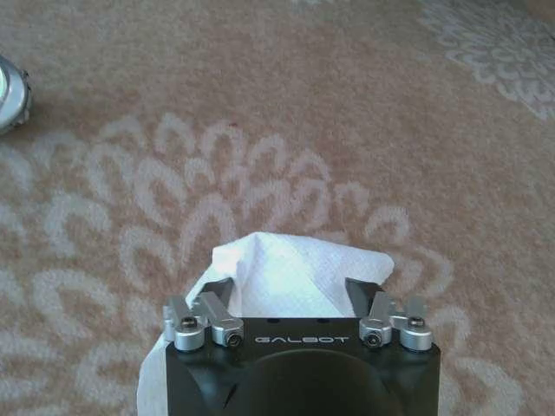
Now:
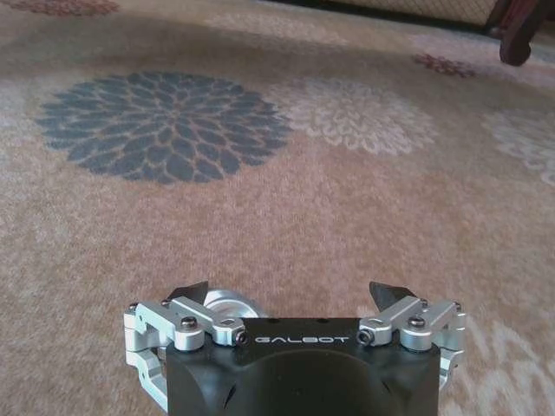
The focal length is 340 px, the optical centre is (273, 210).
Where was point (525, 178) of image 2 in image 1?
[428, 50]
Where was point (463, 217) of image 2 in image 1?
[334, 66]
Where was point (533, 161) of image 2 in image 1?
[449, 39]
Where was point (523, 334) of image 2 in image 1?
[329, 162]
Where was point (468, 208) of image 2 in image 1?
[346, 61]
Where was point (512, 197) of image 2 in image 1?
[402, 62]
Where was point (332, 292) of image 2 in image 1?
[145, 97]
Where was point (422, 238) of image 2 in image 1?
[276, 75]
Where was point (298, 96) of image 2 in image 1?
out of view
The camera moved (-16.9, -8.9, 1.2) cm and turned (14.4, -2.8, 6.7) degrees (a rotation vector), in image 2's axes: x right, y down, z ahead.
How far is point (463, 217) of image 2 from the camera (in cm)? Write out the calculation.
In image 1: (334, 66)
Lens distortion: small
With the camera's turn undone = (334, 66) rotated by (-14.4, 2.8, -6.7) degrees = (335, 151)
Shift in x = 335 - 463 = -128 px
Pixels from centre = 335 - 273 = 62 px
Depth = (focal length · move right - pixels from centre · move ahead) / shift = (340 · (-16.9) - 62 · 1.2) / (-128) = (-5746 - 74.4) / (-128) = -5820.4 / (-128) = 45.5 cm
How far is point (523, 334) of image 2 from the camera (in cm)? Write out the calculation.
In image 1: (329, 162)
Lens distortion: small
With the camera's turn undone = (329, 162) rotated by (-14.4, 2.8, -6.7) degrees = (345, 240)
Shift in x = 345 - 523 = -178 px
Pixels from centre = 345 - 273 = 72 px
Depth = (focal length · move right - pixels from centre · move ahead) / shift = (340 · (-16.9) - 72 · 1.2) / (-178) = (-5746 - 86.4) / (-178) = -5832.4 / (-178) = 32.8 cm
